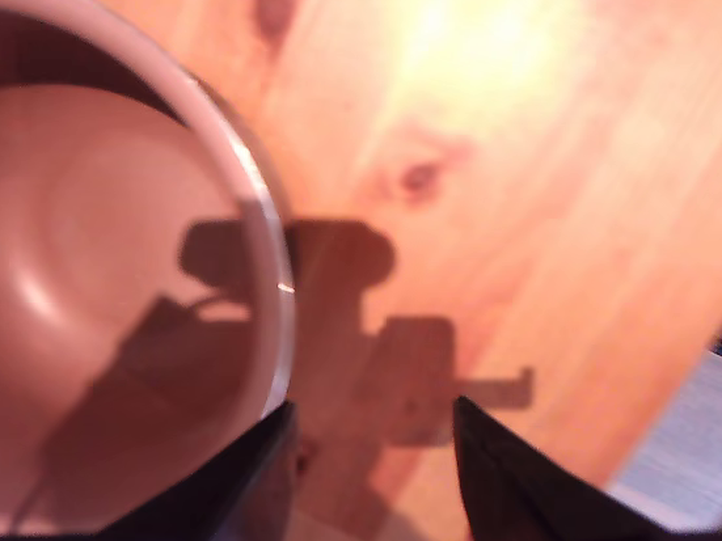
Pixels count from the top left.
[request] Quick one: depth of the spot at (76, 186)?
[reply] Looks like 27.7 cm.
[request] Give me the depth of the spot at (226, 43).
[reply] Looks like 26.1 cm.
[request] More than 20 cm between the camera and the spot at (155, 214)? (Y/N)
[reply] Y.
[request] If I'm looking through this camera, how far away is the spot at (494, 283)?
[reply] Its depth is about 27.5 cm.
[request] Report the depth value at the spot at (201, 277).
[reply] About 28.5 cm.
